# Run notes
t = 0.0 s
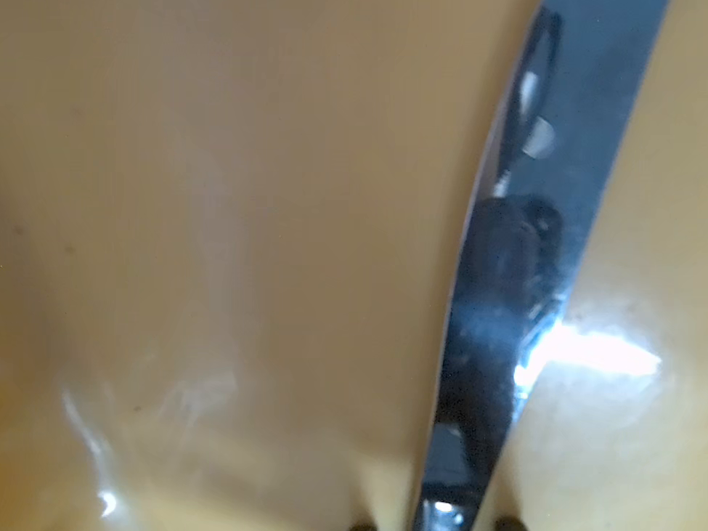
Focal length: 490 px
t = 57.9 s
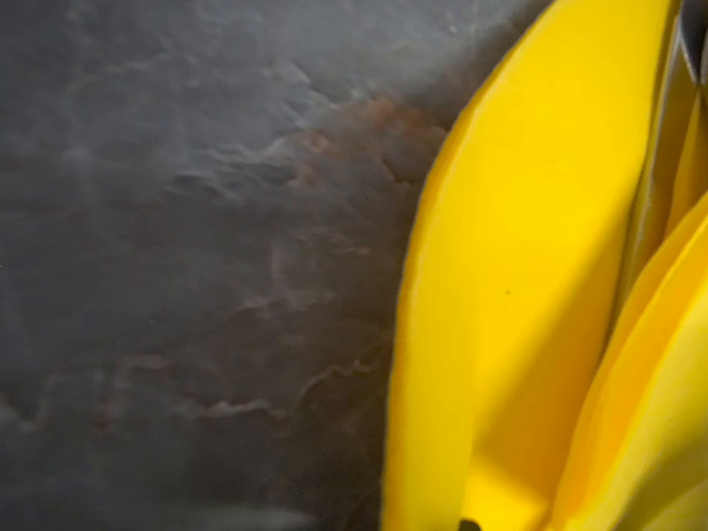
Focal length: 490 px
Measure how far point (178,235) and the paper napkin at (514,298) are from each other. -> approx. 6.4 centimeters
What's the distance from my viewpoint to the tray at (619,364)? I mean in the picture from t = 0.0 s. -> approx. 7.3 centimeters
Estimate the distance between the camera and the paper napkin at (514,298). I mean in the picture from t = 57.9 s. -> approx. 9.9 centimeters
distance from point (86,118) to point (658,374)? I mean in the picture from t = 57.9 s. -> approx. 11.8 centimeters
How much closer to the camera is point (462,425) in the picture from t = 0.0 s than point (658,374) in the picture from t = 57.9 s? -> 2.5 centimeters
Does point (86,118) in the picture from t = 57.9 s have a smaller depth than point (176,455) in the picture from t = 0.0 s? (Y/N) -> Y
